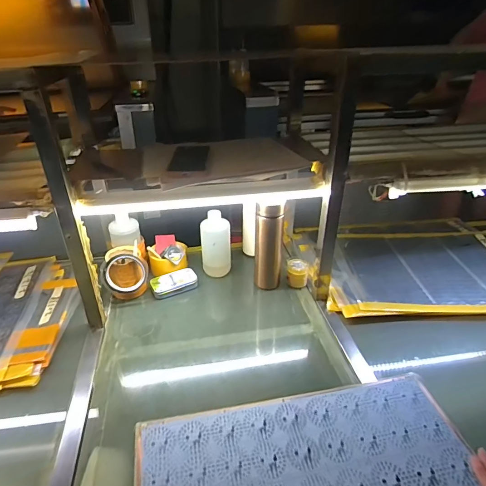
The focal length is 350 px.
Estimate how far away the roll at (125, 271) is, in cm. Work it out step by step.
Edge pixels: (103, 273), (147, 273)
True span ≈ 10.2 cm
Span in pixels = 147 − 103 = 44 px
Distance from the camera = focal length × true span / span in pixels = 350 × 10.2 / 44 = 81.1 cm
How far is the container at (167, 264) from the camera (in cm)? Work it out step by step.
Edge pixels: (149, 262), (187, 256)
True span ≈ 10.0 cm
Span in pixels = √((187 − 149)² + (262 − 256)²) = 38 px
Distance from the camera = focal length × true span / span in pixels = 350 × 10.0 / 38 = 92.1 cm
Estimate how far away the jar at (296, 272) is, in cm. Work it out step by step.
Edge pixels: (297, 259), (297, 289)
True span ≈ 7.4 cm
Span in pixels = 289 − 259 = 30 px
Distance from the camera = focal length × true span / span in pixels = 350 × 7.4 / 30 = 86.3 cm
